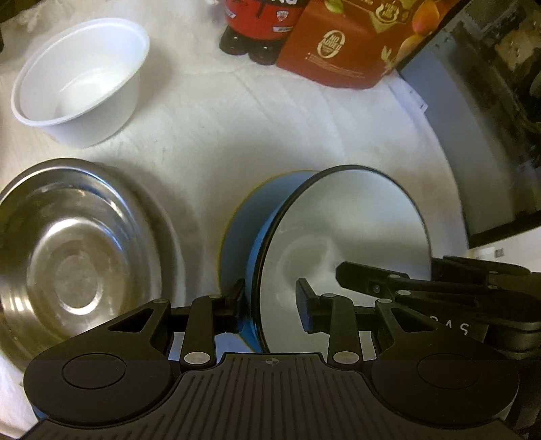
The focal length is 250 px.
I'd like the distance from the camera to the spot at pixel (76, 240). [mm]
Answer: Somewhere near 171 mm.
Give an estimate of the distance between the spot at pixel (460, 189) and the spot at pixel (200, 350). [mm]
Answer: About 408 mm apart.
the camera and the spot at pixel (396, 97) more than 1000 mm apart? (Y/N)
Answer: N
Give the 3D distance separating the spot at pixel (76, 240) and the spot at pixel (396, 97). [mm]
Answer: 514 mm
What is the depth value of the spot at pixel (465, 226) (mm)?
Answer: It's 306 mm away.
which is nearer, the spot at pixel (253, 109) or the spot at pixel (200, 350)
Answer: The nearer one is the spot at pixel (200, 350).
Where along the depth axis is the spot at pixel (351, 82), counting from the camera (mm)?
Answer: Roughly 330 mm.
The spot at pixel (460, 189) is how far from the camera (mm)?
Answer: Looks like 312 mm.
